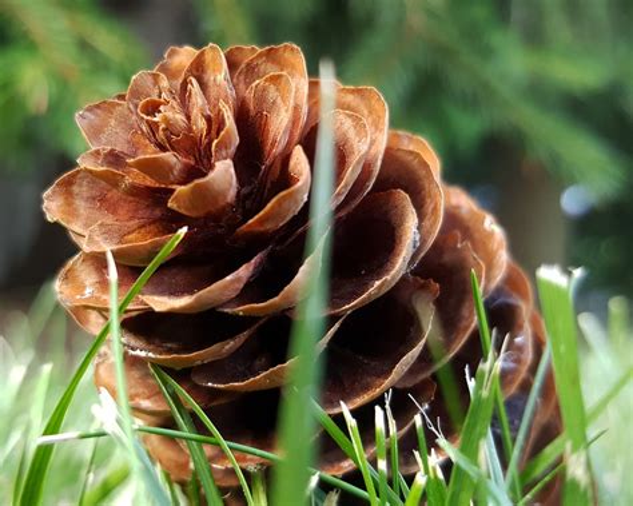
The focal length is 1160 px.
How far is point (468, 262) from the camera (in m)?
0.147
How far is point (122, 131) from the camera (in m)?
0.144
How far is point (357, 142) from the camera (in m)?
0.137
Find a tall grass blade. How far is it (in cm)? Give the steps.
Location: (122, 366)
Opposite edges: (108, 251), (135, 475)
Apparent size = √((135 − 108)² + (475 − 251)²) = 226 px
True size ≈ 2.2 cm
Distance = focal length × true size / apparent size = 1160 × 2.2 / 226 = 11.3 cm
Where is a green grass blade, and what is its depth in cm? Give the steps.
Location: (497, 385)
Opposite edges: (473, 270), (518, 494)
Apparent size = √((518 − 473)² + (494 − 270)²) = 228 px
True size ≈ 2.6 cm
Distance = focal length × true size / apparent size = 1160 × 2.6 / 228 = 13.2 cm
